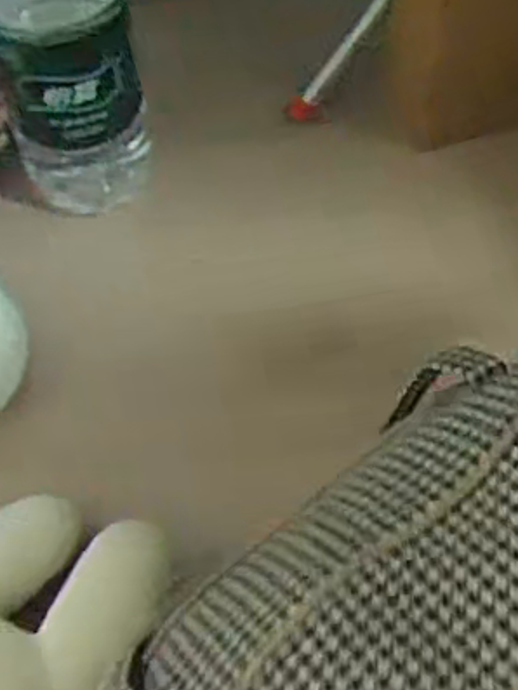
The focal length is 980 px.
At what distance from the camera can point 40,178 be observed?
29.41 inches

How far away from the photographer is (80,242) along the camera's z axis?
773 mm

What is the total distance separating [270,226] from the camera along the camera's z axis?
0.76 metres

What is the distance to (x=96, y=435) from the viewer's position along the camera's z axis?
2.648ft

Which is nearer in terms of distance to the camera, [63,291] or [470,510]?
[470,510]

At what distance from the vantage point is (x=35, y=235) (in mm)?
769

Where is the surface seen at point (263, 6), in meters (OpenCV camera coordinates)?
(0.004, -0.305, 0.854)

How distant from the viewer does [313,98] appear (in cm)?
83.7

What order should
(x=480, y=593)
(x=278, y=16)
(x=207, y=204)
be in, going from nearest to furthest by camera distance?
(x=480, y=593)
(x=207, y=204)
(x=278, y=16)

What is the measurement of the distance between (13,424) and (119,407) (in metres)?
0.09

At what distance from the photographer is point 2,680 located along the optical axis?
532mm

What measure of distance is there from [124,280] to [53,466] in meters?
0.16

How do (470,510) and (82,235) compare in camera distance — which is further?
(82,235)

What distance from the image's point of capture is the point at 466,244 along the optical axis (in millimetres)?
777

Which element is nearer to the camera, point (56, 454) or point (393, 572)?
point (393, 572)

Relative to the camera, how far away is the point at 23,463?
80.8cm

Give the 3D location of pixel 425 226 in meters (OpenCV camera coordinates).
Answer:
(0.133, -0.095, 0.778)

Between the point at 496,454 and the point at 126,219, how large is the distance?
0.45 m

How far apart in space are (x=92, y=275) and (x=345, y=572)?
46.3cm

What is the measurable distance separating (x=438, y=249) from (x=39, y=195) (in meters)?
0.32

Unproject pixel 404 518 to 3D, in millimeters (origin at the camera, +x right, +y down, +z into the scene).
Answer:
(56, 66, 385)

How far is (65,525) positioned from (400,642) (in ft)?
0.97

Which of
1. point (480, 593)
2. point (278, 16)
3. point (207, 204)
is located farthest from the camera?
point (278, 16)
